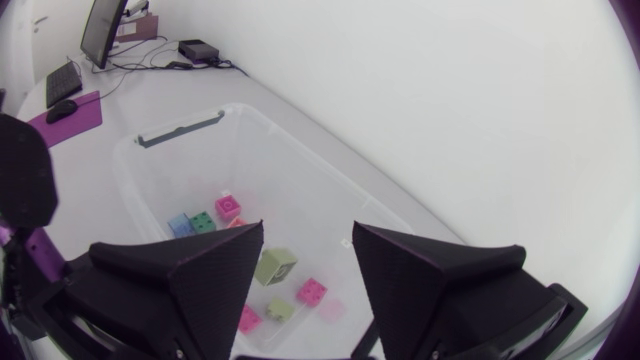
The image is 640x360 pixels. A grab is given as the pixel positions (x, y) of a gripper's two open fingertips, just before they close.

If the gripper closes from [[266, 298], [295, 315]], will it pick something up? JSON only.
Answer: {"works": true}

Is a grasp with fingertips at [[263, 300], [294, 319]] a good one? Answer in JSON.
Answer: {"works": true}

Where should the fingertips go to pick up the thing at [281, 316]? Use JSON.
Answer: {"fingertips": [[268, 326], [285, 300]]}

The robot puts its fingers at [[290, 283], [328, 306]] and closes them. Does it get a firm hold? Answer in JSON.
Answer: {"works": true}

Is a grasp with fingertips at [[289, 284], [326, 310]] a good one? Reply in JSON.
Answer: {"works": true}

